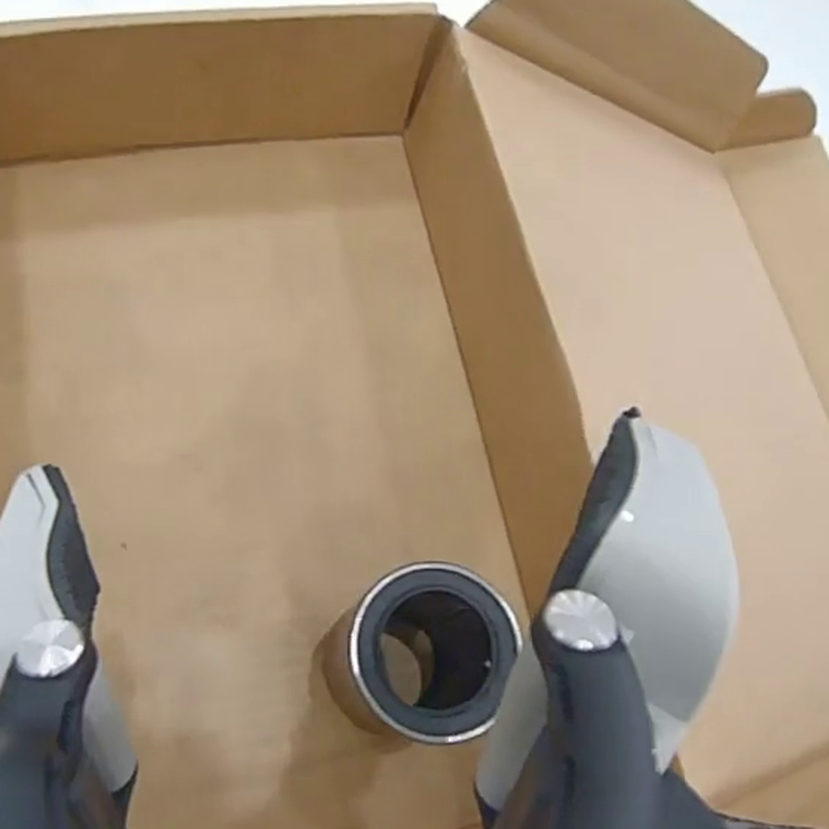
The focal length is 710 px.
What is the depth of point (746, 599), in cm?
24.8
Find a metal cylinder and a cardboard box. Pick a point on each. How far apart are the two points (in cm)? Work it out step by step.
Metal cylinder: pixel (434, 685), depth ≈ 25.7 cm
Cardboard box: pixel (323, 293), depth ≈ 31.3 cm
Gap in the image plane ≈ 16.1 cm
Depth gap = 31.3 − 25.7 = 5.6 cm
Straight-line distance = √(gap in the image plane² + depth gap²) = √(16.1² + 5.6²) = 17.0 cm
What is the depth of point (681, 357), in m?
0.284
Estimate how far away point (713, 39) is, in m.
0.330
